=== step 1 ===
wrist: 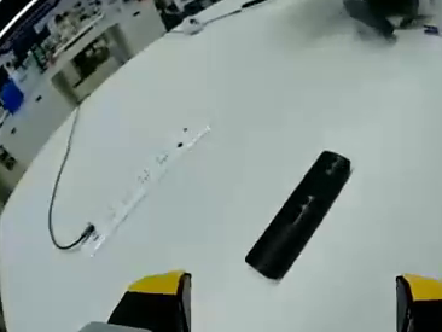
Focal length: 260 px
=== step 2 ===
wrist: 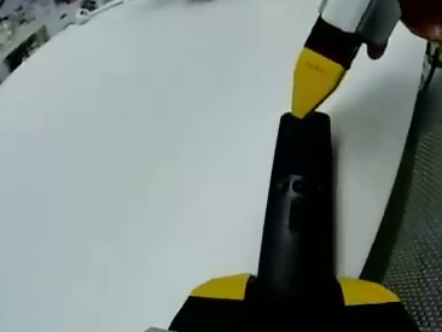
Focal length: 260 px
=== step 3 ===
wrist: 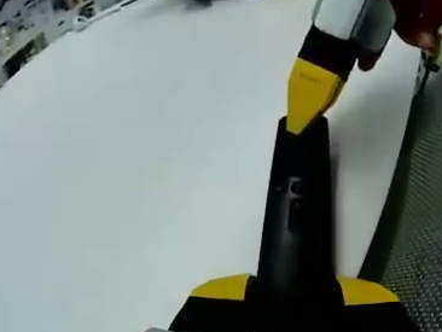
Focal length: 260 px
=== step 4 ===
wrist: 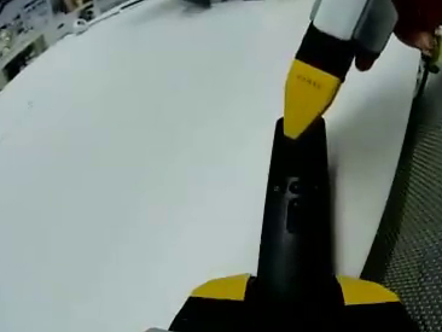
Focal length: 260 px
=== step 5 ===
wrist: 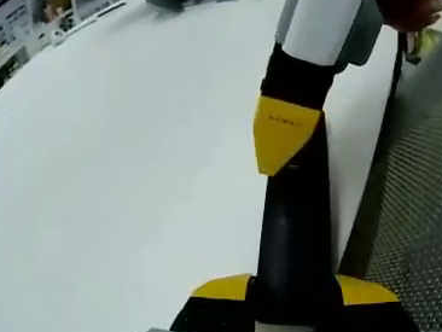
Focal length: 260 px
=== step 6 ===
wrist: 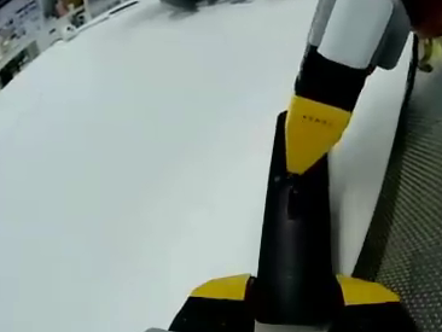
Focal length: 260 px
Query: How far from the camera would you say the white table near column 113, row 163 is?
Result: 217 millimeters
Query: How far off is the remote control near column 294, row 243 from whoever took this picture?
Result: 117 millimeters
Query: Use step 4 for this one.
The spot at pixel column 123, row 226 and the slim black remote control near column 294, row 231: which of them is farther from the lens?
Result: the spot at pixel column 123, row 226
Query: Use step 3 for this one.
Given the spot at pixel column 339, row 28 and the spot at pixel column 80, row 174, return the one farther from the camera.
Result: the spot at pixel column 80, row 174
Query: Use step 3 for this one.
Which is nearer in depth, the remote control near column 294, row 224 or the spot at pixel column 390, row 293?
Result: the spot at pixel column 390, row 293
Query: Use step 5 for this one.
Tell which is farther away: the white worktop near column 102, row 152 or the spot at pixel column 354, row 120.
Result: the white worktop near column 102, row 152
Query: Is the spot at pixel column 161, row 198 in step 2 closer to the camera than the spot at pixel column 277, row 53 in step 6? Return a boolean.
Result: true
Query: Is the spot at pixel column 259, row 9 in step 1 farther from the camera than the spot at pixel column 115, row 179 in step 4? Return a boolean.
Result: true
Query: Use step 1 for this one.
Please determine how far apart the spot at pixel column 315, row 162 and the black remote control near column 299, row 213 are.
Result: 63 millimeters
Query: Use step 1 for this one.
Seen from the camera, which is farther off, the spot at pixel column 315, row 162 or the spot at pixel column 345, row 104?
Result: the spot at pixel column 345, row 104
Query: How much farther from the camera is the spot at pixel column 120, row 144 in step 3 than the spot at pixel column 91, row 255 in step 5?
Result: 67 millimeters
